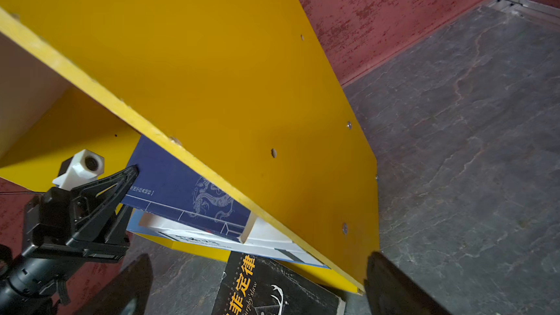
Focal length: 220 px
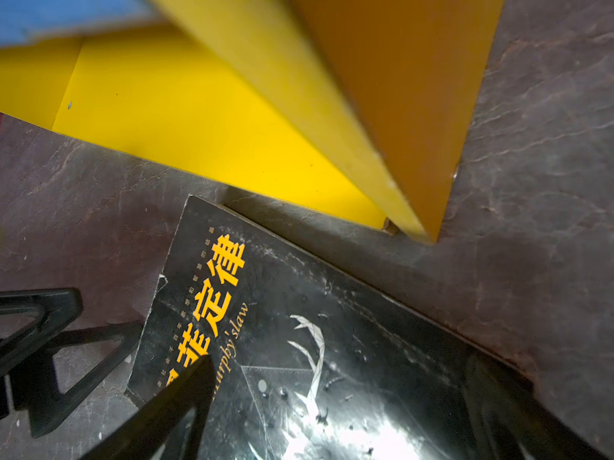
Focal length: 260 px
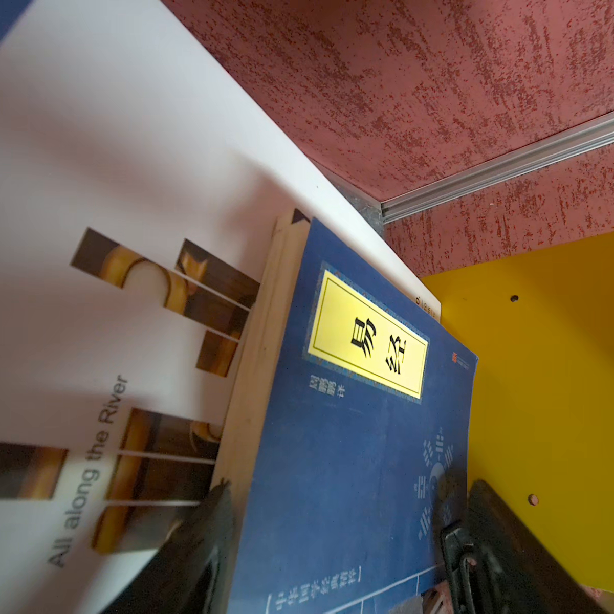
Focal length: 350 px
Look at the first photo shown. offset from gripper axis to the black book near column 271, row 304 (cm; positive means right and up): (2.6, -27.5)
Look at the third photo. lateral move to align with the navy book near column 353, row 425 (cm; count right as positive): 0.2
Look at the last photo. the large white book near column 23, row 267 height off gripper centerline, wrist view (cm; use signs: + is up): 5.9
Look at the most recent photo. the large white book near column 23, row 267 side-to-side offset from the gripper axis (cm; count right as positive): -7.5
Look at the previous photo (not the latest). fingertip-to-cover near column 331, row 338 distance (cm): 3.6
